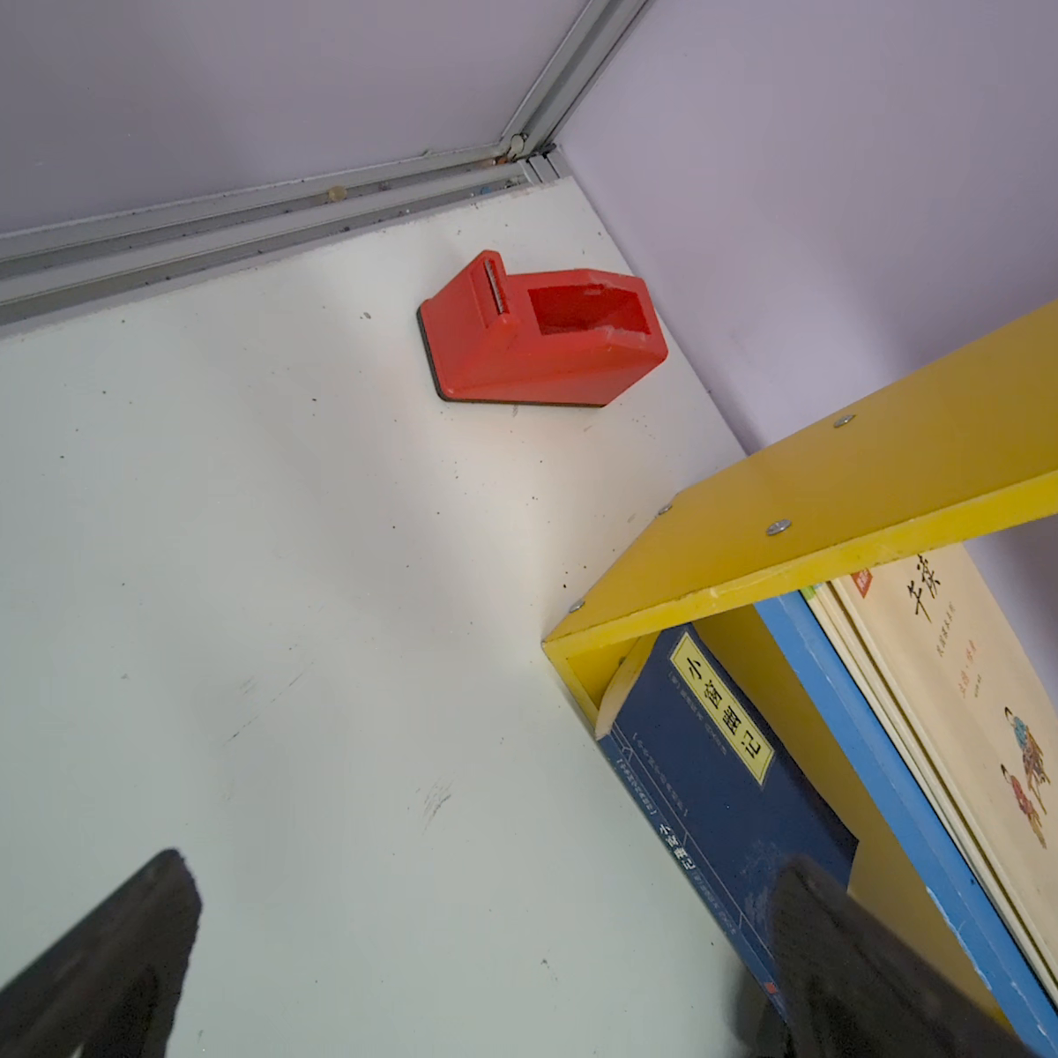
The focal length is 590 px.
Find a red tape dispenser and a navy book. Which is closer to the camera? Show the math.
Red tape dispenser: at (487, 339), depth ~ 32.2 cm
Navy book: at (728, 799), depth ~ 36.1 cm
Comparison: 32.2 < 36.1
Closer to the camera: red tape dispenser
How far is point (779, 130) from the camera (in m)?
0.448
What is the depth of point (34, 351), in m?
0.246
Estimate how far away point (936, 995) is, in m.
0.067
